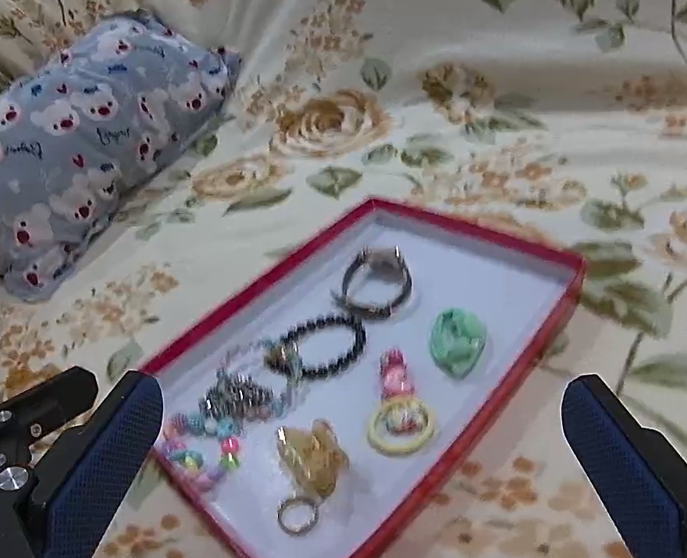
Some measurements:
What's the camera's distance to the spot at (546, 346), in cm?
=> 30.1 centimeters
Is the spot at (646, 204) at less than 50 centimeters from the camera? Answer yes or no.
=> yes
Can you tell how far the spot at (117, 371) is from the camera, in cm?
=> 40.9 centimeters
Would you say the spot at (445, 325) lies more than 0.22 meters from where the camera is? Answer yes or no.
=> yes
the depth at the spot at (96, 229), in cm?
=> 65.0 centimeters
